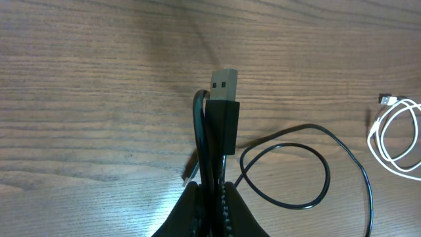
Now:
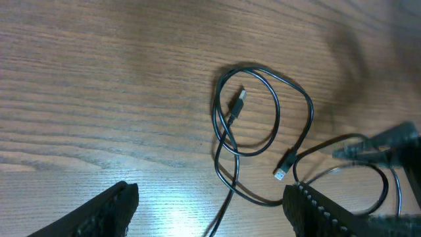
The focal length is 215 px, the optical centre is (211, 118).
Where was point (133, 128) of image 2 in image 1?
[54, 145]
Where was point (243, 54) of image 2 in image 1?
[166, 59]
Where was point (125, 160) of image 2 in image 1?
[50, 179]
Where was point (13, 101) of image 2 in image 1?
out of view
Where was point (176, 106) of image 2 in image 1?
[99, 118]
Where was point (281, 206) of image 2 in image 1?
hidden
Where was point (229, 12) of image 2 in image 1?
[147, 17]
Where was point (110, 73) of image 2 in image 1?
[23, 92]
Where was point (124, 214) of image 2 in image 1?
on the gripper
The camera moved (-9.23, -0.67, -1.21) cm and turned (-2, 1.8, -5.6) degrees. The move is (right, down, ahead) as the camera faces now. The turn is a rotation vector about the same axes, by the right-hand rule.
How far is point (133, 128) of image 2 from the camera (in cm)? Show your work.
In image 1: (54, 145)
Lens distortion: small
Corrected for the turn = (54, 145) rotated by (2, -1.8, 5.6) degrees = (42, 122)
Parallax in x = 42 − 133 = -91 px
Pixels from centre = 42 − 211 = -169 px
Depth = (focal length × move right − pixels from centre × move ahead) / parallax = (215 × (-9.23) − (-169) × (-1.21)) / (-91) = (-1984.45 − 204.49) / (-91) = -2188.94 / (-91) = 24.1 cm
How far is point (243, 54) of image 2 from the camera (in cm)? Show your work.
In image 1: (166, 59)
Lens distortion: small
Corrected for the turn = (166, 59) rotated by (2, -1.8, 5.6) degrees = (165, 46)
Parallax in x = 165 − 243 = -78 px
Pixels from centre = 165 − 211 = -46 px
Depth = (focal length × move right − pixels from centre × move ahead) / parallax = (215 × (-9.23) − (-46) × (-1.21)) / (-78) = (-1984.45 − 55.66) / (-78) = -2040.11 / (-78) = 26.2 cm
